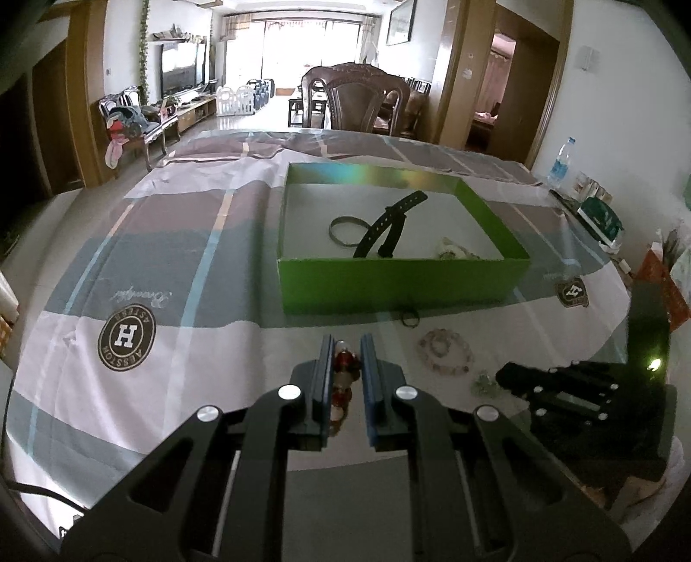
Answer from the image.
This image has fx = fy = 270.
Input: Does the photo show a wooden chair?
Output: yes
Input: Tell me which of the surface at (198, 192) and the surface at (376, 294) sits nearer to the lens.
Output: the surface at (376, 294)
Input: Locate a black strap and estimate the distance from the camera (cm). It may not be in the frame, in which case answer 'not visible'.
Output: (394, 234), 29.7 centimeters
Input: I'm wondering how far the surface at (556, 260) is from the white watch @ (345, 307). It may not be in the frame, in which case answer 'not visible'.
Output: not visible
Input: How far away from the viewer does the green box @ (402, 283) sit? It may not be in the frame, in which case answer 'not visible'.
Output: 24.1 centimeters
Input: Find a pale trinket and give the pixel. It may not be in the frame, in which case answer 'not visible'.
Output: (454, 251)
Input: Tell me the distance from the viewpoint to the surface at (296, 214).
Output: 36.6 centimeters
